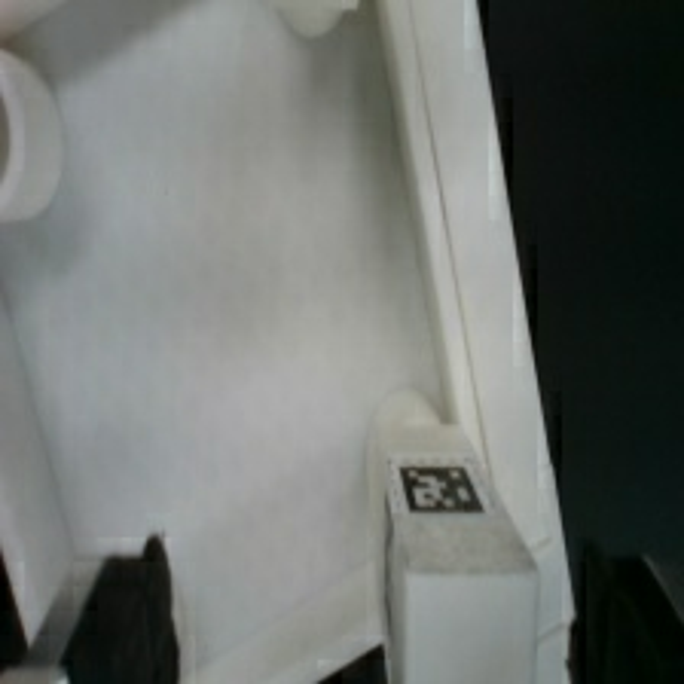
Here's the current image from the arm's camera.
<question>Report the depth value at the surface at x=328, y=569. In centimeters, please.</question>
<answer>The surface at x=328, y=569 sits 20.5 centimeters from the camera.</answer>
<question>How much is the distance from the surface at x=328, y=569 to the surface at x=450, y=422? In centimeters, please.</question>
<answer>The surface at x=450, y=422 lies at a distance from the surface at x=328, y=569 of about 6.4 centimeters.</answer>
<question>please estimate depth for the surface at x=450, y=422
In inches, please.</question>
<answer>In camera coordinates, the surface at x=450, y=422 has a depth of 7.3 inches.</answer>
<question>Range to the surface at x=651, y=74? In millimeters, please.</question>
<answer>In this image, the depth of the surface at x=651, y=74 is roughly 189 millimeters.</answer>
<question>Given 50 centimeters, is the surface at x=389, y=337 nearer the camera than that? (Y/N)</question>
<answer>Y.</answer>
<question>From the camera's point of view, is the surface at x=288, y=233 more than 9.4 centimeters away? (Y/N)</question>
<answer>Y.</answer>
